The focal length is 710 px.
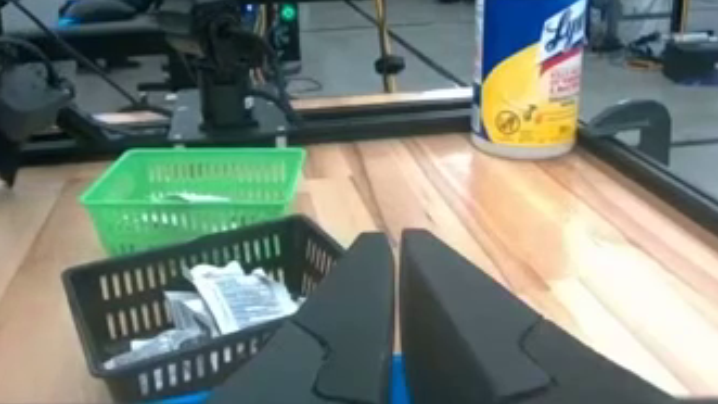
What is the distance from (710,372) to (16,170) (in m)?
0.602

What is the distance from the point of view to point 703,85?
3458mm

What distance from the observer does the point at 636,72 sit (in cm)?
366.8

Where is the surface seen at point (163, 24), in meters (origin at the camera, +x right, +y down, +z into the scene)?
(-0.201, -0.182, 0.702)

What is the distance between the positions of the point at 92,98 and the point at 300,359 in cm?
101.1

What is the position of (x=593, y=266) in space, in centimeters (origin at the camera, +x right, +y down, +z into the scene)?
(16.7, 4.5, 51.3)

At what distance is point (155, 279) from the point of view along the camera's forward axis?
0.430m

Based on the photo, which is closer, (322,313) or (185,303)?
(322,313)

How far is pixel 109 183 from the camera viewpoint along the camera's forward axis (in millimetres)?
536

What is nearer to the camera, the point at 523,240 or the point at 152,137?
the point at 523,240

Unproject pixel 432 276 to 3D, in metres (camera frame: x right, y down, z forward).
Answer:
(0.009, 0.009, 0.088)

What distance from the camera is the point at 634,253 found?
1.734 feet

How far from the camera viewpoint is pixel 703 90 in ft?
11.112

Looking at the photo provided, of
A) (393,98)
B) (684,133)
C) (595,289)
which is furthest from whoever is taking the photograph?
(684,133)

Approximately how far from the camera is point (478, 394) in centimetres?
6.7

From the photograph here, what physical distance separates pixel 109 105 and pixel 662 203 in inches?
28.66

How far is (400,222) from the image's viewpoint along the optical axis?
583mm

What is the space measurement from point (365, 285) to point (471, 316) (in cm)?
1.3

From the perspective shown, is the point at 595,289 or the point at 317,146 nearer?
the point at 595,289

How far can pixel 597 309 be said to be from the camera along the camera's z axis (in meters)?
0.461

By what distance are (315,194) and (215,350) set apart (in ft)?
0.973

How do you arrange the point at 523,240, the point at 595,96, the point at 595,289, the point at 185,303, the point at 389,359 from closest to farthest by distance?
the point at 389,359 < the point at 185,303 < the point at 595,289 < the point at 523,240 < the point at 595,96
